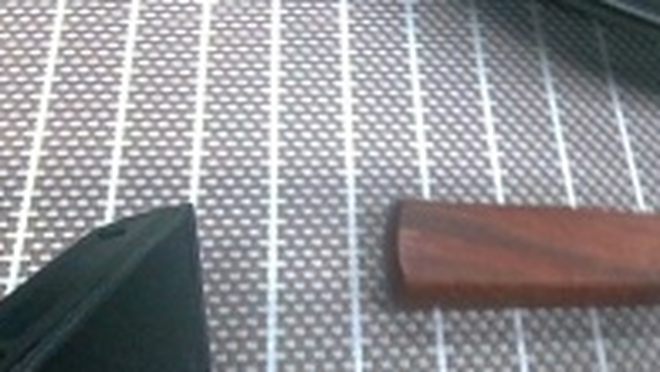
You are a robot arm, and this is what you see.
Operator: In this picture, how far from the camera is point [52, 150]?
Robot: about 13.2 centimeters
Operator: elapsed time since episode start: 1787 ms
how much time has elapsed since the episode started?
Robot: 1787 ms have elapsed since the episode started.
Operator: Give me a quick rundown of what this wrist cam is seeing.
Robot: A woven surface with a fine grey-brown and white pattern and pale stripes fills most of the view. A reddish-brown bar that looks like wood, possibly a handle, comes in from the right edge. Dark parts show at the lower left and upper right corners, and the lower left one looks like a gripper finger.
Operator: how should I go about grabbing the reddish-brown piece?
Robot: Close the fingers across its narrow sides with a gentle, steady grip, and check the end that's out of frame before lifting.
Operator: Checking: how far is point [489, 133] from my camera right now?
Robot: about 13.3 centimeters
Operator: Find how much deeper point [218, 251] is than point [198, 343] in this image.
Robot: about 2.4 centimeters
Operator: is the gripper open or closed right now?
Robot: It looks open, with the dark parts at the lower left and upper right well apart, though only parts of them are in view.
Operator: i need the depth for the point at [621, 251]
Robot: about 10.7 centimeters
